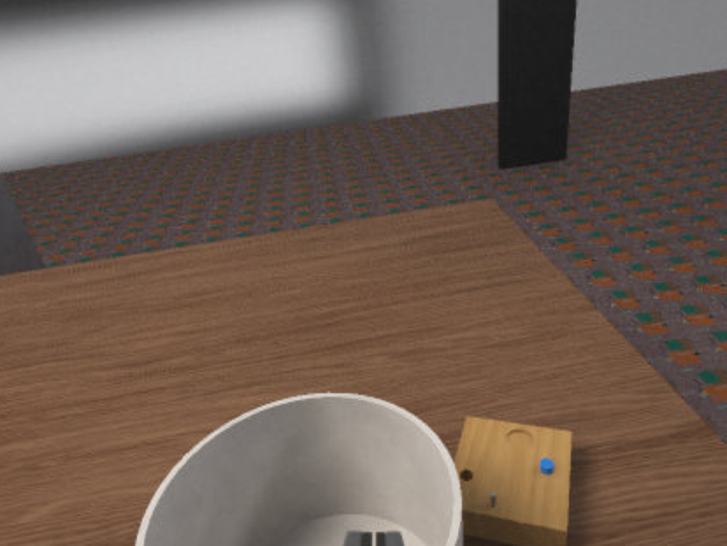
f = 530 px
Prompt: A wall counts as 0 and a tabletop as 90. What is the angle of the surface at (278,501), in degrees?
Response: 1 deg

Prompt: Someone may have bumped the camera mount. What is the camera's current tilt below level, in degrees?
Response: 28 deg

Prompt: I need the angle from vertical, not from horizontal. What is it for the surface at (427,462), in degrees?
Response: 1 deg

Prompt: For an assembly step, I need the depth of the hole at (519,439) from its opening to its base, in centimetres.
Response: 0.4 centimeters

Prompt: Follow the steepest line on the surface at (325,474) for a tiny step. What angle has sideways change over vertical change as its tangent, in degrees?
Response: 1 deg

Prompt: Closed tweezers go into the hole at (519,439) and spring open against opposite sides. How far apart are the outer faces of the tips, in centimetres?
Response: 2.4 centimeters

